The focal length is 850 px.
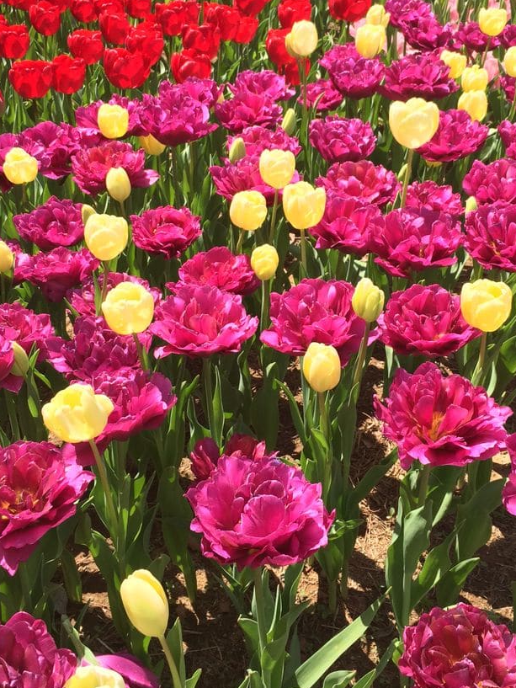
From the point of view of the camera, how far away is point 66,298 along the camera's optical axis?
2310 mm

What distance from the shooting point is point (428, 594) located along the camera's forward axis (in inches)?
77.5

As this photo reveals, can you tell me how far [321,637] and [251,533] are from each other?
2.52 ft

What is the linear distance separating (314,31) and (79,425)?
1779 mm

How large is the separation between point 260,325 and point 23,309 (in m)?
0.64

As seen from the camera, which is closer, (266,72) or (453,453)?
(453,453)

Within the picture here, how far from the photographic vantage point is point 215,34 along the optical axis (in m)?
3.13

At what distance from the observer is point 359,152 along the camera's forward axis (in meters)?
2.51

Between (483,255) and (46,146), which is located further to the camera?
(46,146)

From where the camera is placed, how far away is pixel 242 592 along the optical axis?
180 centimetres

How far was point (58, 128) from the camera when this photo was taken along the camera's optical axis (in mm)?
2642

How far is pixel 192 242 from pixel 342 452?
853 mm

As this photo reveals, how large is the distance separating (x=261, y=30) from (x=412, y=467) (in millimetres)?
3106

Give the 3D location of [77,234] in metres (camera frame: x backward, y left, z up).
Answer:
(-2.15, 0.45, 0.28)

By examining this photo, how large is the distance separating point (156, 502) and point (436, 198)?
1.07 metres

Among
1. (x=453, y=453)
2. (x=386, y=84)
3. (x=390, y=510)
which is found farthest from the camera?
(x=386, y=84)

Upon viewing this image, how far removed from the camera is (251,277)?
1.94 meters

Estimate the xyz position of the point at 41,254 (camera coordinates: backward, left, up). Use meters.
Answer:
(-2.10, 0.53, 0.22)

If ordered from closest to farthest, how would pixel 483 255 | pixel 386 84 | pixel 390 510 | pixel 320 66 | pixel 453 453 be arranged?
pixel 453 453 < pixel 483 255 < pixel 390 510 < pixel 386 84 < pixel 320 66

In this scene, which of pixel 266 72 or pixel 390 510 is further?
pixel 266 72

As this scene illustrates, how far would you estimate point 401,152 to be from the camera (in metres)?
3.09

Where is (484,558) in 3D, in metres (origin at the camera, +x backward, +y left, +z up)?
(-2.12, -0.56, -0.53)

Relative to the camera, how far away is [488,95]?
135 inches
